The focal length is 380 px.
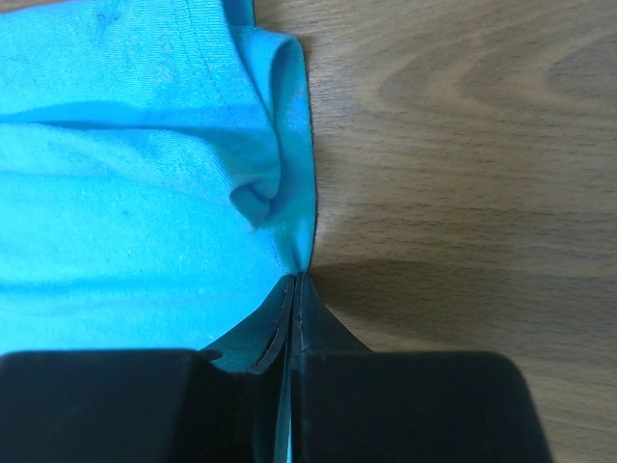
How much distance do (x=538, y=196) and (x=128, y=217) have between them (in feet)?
0.512

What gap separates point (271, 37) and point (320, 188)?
0.166 ft

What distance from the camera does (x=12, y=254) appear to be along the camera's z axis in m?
0.193

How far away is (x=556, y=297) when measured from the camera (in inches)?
4.80

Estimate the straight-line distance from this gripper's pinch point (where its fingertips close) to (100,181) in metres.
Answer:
0.095

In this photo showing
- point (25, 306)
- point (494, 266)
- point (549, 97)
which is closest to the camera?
point (549, 97)

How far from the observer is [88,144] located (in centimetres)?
14.9

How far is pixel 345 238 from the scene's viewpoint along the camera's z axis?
0.138m

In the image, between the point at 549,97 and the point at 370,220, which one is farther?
the point at 370,220

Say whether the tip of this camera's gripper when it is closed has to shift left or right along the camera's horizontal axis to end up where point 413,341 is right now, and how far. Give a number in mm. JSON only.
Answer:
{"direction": "right", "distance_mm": 44}

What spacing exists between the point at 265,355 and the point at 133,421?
44 mm

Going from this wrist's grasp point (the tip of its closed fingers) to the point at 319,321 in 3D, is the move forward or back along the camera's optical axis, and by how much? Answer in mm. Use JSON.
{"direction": "back", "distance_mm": 54}

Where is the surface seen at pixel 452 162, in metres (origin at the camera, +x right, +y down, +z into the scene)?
(0.044, -0.022, 0.118)

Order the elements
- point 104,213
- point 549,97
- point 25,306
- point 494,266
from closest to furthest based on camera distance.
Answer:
point 549,97, point 494,266, point 104,213, point 25,306

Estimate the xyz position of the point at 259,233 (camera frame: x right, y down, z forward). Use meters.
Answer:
(-0.020, 0.000, 0.149)

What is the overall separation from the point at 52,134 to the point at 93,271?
66 millimetres

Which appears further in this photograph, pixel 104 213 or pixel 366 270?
pixel 104 213

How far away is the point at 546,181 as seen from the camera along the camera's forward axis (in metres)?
0.111

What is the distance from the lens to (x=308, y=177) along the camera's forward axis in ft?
0.441

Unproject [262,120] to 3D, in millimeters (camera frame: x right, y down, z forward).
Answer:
(-16, -39, 131)

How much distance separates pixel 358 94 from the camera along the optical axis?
119 millimetres

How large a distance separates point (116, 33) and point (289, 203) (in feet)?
0.285

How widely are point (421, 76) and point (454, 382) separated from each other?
4.00 inches

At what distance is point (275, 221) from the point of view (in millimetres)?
144

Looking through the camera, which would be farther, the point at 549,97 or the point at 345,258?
the point at 345,258

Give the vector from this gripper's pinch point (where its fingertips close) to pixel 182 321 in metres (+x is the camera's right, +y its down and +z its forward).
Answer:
(-0.055, 0.022, 0.029)

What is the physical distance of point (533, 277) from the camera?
0.400 feet
